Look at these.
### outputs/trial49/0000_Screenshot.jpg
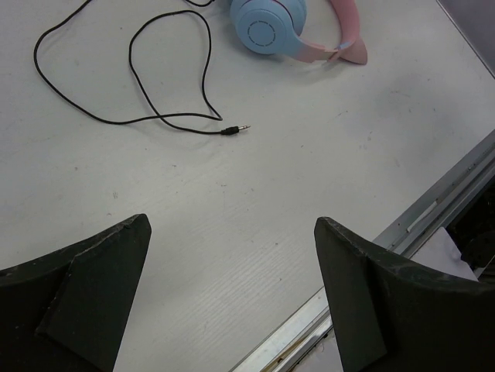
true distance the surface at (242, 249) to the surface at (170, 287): 8.1cm
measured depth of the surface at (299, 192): 36.0cm
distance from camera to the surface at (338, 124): 40.5cm
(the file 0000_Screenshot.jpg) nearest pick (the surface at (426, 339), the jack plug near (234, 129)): the surface at (426, 339)
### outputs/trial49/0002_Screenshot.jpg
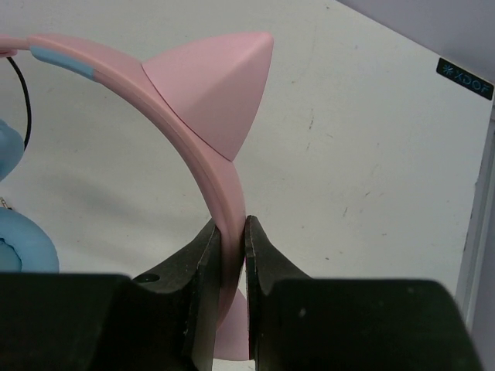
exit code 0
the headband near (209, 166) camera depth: 10.9cm
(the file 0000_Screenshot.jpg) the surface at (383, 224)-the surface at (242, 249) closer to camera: the surface at (242, 249)
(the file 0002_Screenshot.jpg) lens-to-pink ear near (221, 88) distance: 10.7cm
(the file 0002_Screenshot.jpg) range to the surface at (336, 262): 39.6cm
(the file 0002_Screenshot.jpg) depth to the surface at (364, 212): 41.9cm
